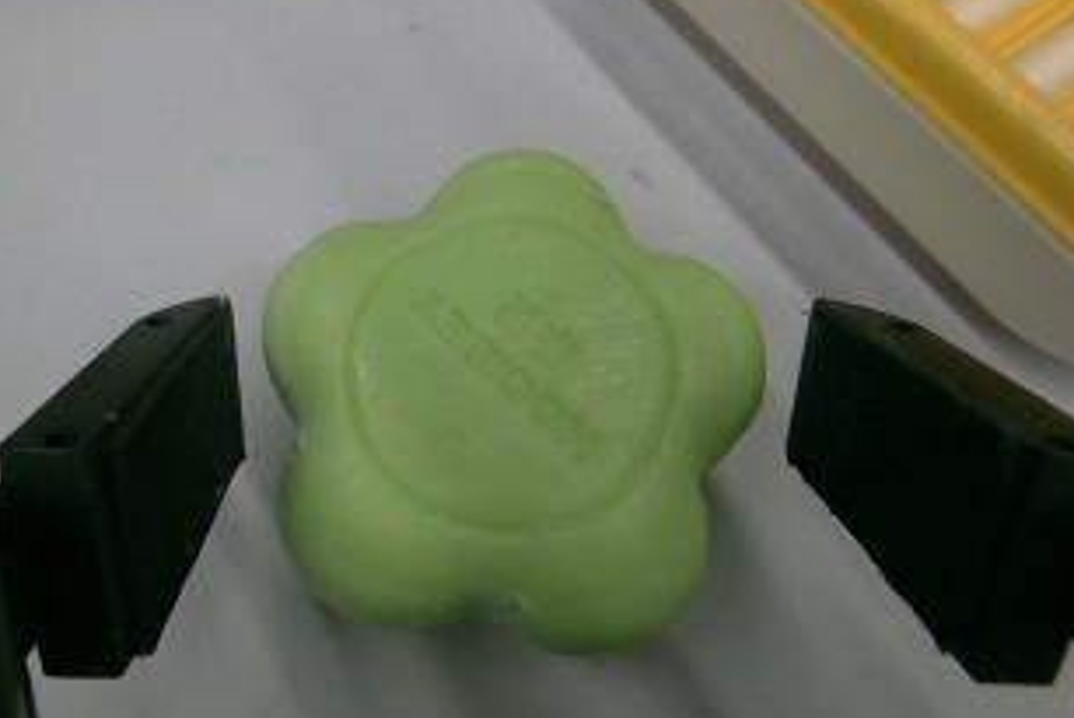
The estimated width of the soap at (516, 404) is 6.0 cm.
